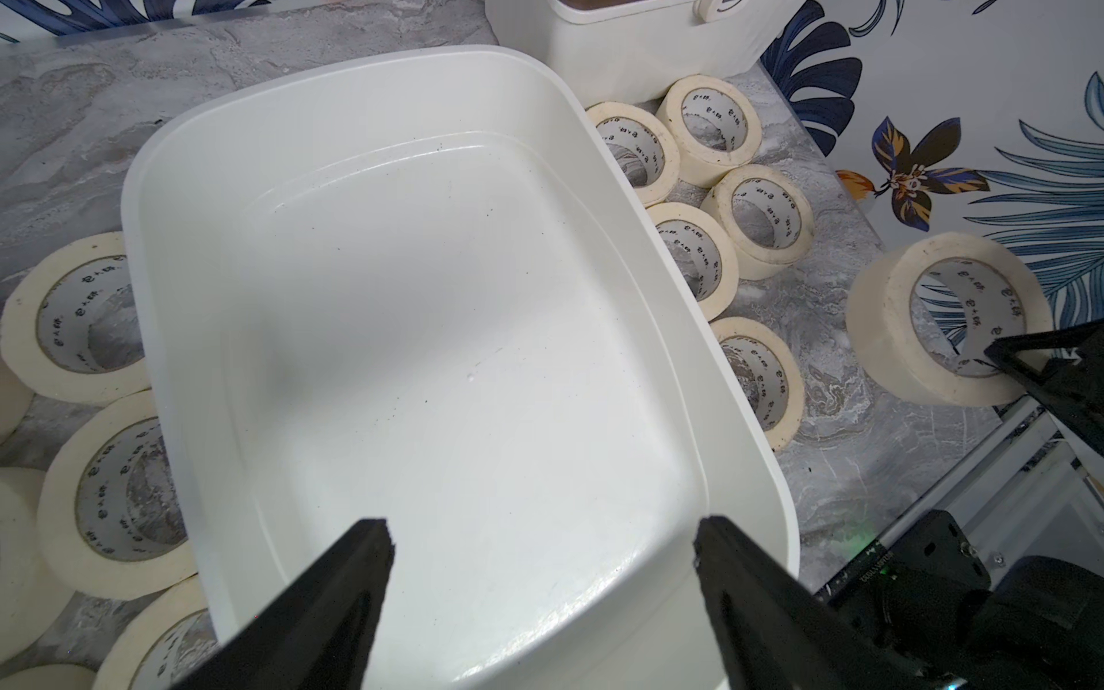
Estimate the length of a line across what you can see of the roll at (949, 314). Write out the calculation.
Actual size ≈ 11.5 cm
Opposite edges: (945, 404), (953, 233)
Size in the image = sqrt((953 - 945)^2 + (404 - 233)^2) = 171 px
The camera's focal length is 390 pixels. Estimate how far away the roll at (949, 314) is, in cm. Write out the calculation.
Depth = focal length * actual size / size in the image = 390 * 11.5 / 171 = 26.2 cm
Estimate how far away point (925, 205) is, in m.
0.474
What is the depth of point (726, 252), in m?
0.372
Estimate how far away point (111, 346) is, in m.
0.290
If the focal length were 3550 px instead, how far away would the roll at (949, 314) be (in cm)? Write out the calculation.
Depth = focal length * actual size / size in the image = 3550 * 11.5 / 171 = 238.7 cm
